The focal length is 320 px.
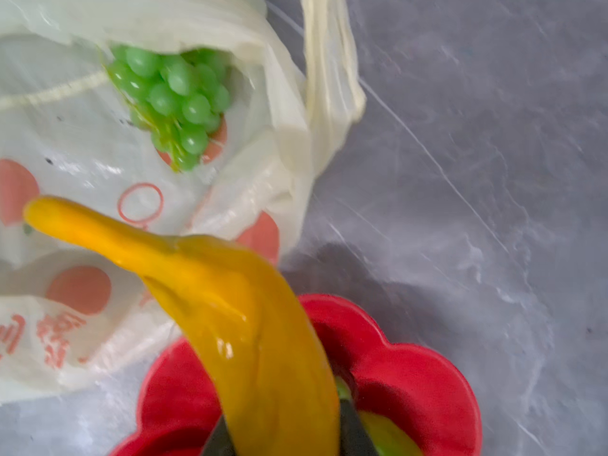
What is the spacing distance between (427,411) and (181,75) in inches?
10.16

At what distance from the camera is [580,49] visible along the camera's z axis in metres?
0.280

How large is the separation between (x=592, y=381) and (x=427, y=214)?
178 mm

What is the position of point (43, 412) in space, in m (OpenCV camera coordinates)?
(-0.192, 0.128, 0.223)

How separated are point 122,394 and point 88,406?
0.026 m

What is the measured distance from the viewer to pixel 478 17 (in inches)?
10.72

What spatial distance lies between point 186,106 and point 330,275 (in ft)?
0.492

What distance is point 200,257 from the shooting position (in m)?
0.075

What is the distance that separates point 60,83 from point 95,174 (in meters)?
0.071

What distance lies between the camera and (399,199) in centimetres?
25.7

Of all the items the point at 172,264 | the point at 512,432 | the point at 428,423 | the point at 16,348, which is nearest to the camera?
the point at 172,264

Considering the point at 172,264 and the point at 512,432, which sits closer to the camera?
the point at 172,264

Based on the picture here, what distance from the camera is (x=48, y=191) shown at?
230 mm

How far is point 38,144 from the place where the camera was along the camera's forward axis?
231 millimetres

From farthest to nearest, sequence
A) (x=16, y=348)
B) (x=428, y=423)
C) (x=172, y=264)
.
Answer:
(x=428, y=423) > (x=16, y=348) > (x=172, y=264)

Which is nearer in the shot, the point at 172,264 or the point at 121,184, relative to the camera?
the point at 172,264

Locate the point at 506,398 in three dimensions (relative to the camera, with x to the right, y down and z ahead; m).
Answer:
(0.155, 0.124, 0.257)

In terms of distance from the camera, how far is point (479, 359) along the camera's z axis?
0.256 m

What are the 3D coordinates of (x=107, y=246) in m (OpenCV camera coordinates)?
(-0.051, 0.004, 0.080)

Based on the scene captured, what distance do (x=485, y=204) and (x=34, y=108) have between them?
35.5cm

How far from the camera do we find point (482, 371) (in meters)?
0.256

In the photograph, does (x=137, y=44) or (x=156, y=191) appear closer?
(x=137, y=44)

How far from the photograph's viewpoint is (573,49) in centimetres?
27.9
